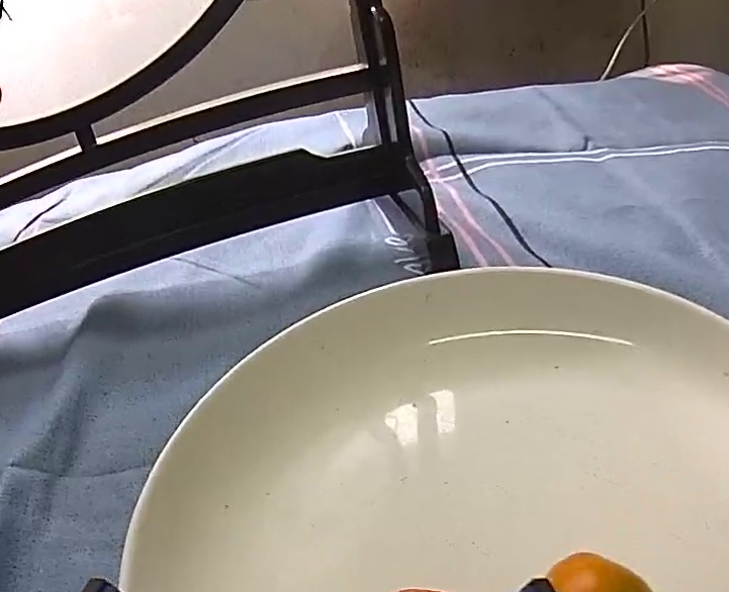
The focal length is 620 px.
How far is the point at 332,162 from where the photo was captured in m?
0.365

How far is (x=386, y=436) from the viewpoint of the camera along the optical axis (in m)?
0.239

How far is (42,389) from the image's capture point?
0.305 m

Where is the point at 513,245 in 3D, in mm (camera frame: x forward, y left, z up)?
(361, -87, 32)

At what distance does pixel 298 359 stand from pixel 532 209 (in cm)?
21.4

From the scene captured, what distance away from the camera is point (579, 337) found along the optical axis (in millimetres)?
258

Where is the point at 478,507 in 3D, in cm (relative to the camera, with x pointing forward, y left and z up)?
(20.6, -4.1, -7.3)

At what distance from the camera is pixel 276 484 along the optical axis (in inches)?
8.73

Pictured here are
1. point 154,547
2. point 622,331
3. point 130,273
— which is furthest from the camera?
point 130,273

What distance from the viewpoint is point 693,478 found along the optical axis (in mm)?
200

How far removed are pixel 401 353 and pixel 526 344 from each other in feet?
0.178

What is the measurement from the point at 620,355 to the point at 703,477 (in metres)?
0.066

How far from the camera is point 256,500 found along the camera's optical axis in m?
0.215

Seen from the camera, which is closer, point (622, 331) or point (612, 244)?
point (622, 331)

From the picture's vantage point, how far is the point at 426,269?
34.6 centimetres

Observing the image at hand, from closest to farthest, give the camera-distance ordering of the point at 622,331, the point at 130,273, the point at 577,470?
the point at 577,470 → the point at 622,331 → the point at 130,273

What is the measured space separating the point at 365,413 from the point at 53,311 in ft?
0.800

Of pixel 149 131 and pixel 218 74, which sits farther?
pixel 218 74

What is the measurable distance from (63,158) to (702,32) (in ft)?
3.862

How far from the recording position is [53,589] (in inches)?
7.94

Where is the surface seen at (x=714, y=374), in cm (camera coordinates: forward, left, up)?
(22.5, -14.3, -2.5)

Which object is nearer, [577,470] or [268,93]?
[577,470]

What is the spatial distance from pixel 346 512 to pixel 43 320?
0.859ft
